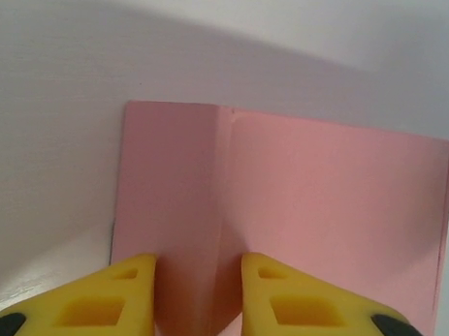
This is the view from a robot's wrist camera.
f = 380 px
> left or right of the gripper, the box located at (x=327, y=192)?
Right
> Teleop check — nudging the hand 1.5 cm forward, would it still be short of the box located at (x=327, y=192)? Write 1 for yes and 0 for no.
1
